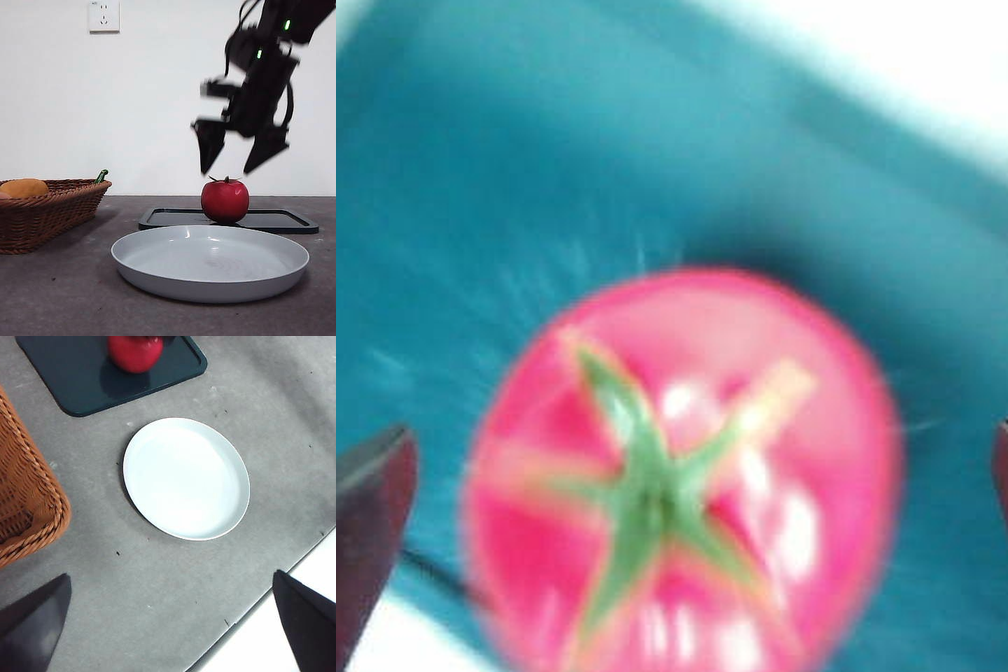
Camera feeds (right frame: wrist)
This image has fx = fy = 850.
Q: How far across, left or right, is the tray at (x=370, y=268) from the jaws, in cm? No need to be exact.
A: left: 8 cm
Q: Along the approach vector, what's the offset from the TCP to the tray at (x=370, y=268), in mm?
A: 86 mm
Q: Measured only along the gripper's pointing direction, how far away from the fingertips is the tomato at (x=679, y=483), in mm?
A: 11 mm
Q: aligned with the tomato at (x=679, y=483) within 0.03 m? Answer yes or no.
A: yes
